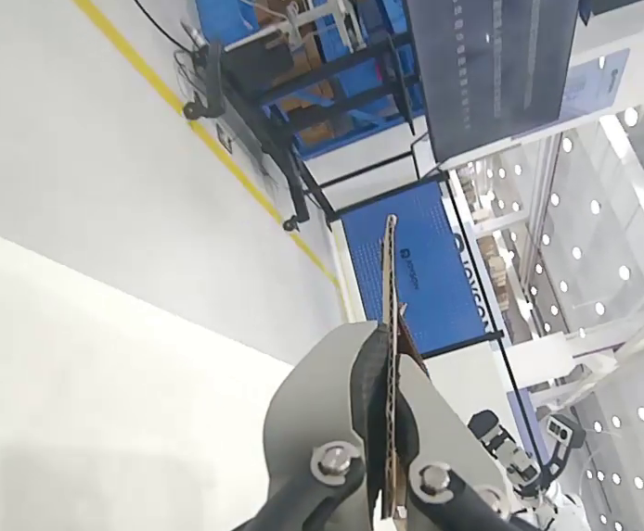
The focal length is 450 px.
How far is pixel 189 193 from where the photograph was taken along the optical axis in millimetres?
1926

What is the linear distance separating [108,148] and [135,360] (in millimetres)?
1385

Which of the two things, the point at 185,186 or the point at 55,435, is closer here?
the point at 55,435

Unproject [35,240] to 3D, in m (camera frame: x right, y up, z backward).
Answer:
(-0.657, 0.053, -1.132)

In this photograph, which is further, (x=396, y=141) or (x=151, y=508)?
(x=396, y=141)

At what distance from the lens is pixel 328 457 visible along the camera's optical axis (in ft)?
0.269

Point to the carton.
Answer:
(393,300)

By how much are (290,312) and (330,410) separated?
95.53 inches

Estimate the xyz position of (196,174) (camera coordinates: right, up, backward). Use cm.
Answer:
(-51.8, 36.8, -205.6)

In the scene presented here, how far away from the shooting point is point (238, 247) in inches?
85.52

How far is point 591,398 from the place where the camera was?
244.29 inches

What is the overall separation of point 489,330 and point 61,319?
3479 millimetres

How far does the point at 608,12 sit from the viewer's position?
9.443 feet

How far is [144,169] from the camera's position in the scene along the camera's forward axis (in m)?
1.690

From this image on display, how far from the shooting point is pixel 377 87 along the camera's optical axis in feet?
8.737

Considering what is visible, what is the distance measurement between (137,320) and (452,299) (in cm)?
349.3

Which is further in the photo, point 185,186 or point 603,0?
point 603,0

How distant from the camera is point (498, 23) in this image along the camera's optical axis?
2.218m
